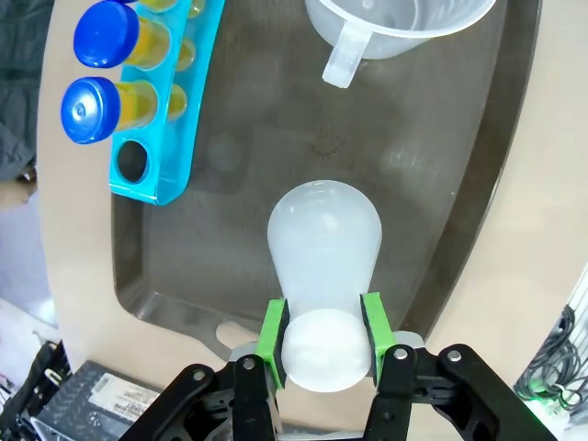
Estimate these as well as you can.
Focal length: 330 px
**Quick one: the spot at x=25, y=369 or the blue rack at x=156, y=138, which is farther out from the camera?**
The spot at x=25, y=369.

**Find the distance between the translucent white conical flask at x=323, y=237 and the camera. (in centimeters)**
18.3 centimeters.

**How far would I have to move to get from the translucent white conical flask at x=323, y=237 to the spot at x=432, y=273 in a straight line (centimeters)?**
13.7 centimeters.

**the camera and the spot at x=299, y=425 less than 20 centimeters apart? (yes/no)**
No.

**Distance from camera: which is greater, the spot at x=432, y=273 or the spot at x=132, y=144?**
The spot at x=432, y=273.

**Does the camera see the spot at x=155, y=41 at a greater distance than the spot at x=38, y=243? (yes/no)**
No.

